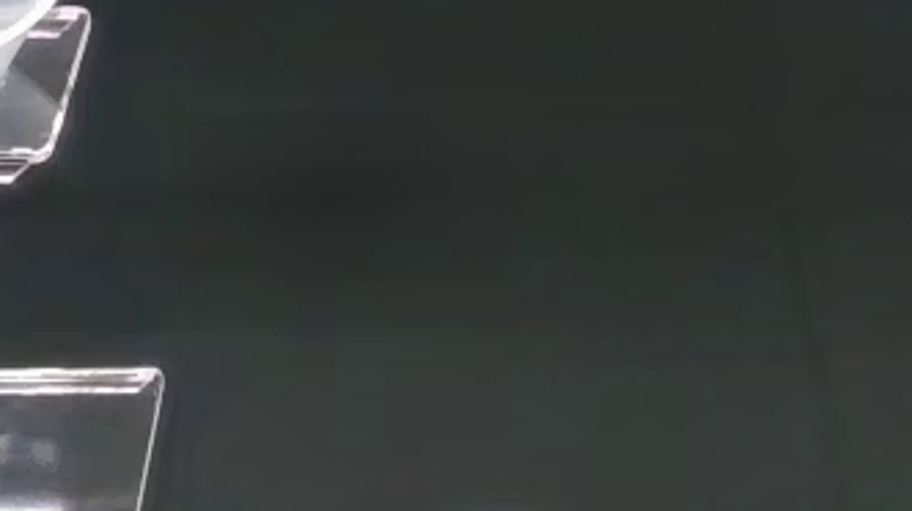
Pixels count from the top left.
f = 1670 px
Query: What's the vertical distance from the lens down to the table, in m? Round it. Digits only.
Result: 0.50
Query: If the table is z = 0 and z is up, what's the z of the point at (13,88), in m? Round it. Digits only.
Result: 0.18
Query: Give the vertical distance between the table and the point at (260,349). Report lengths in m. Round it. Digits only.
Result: 0.00
